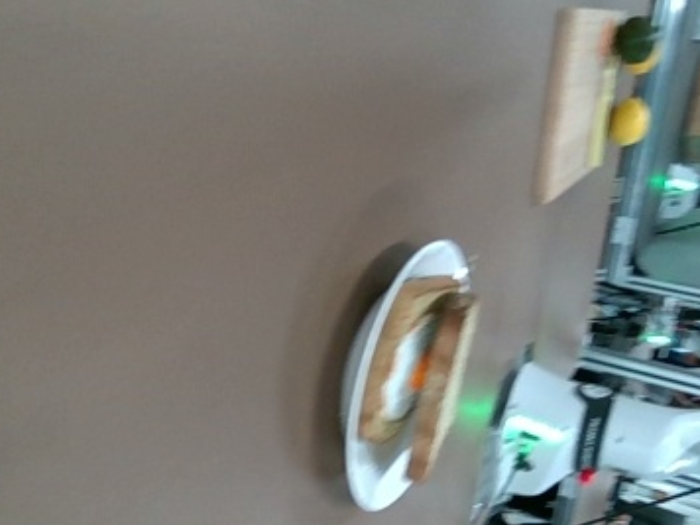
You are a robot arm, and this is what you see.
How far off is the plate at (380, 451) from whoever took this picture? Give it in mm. About 620 mm.
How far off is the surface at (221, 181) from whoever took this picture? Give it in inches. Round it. Estimated at 15 in.
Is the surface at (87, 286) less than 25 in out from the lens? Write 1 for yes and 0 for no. 1
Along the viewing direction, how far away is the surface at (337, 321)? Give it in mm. About 543 mm.
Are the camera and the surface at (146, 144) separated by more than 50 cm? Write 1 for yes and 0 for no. 0
